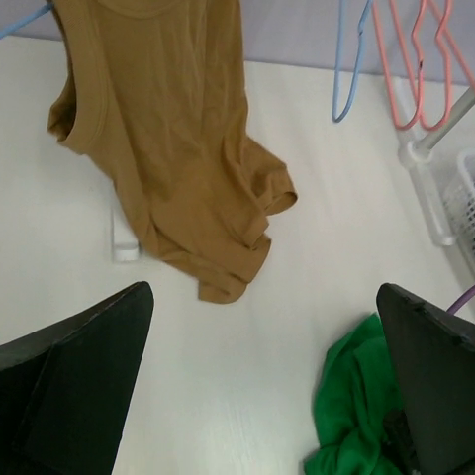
Query: In gripper-forward terms, how far away is the tan cloth @ [151, 103] from the tips (centimeters)? A rough figure will do. Say it as you would aloud.
Result: Twenty-nine centimetres
Query: What lateral correction lines the TCP up with the tan cloth @ [151, 103] (centimeters)? A rough figure will do. Say it as you would aloud.
Result: Thirteen centimetres left
Query: How far is the green garment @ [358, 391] beyond where the jaws currently end, along the gripper axis (centimeters)? A rough figure will do. Say it as you would aloud.
Result: Nine centimetres
